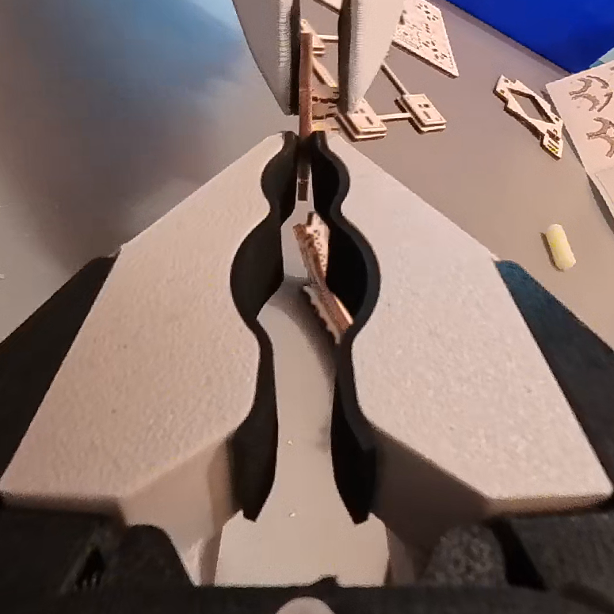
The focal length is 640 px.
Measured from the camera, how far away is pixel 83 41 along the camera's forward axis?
0.771 feet

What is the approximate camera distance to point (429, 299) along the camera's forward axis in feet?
0.29

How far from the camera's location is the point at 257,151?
0.385ft

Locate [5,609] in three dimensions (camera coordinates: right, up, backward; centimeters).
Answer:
(-2.6, -2.5, -6.0)

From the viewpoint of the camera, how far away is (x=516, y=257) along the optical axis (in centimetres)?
32.9

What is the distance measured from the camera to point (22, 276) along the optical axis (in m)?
0.18

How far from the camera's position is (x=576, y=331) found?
0.09 m

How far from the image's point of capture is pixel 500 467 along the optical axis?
0.07m

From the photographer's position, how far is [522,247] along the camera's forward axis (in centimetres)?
33.6

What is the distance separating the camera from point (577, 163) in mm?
441
